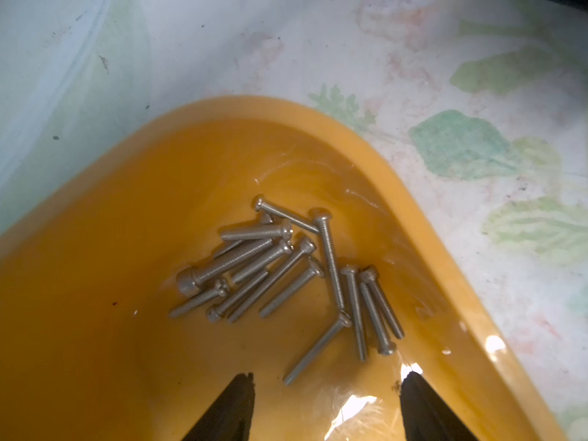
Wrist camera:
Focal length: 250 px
forward reach from the gripper tips to the screws at <293, 288>:
3.5 centimetres
EE-frame vertical error the screws at <293, 288>:
up by 1.2 centimetres
the screws at <293, 288> left-right offset relative to the gripper:
left by 1.6 centimetres
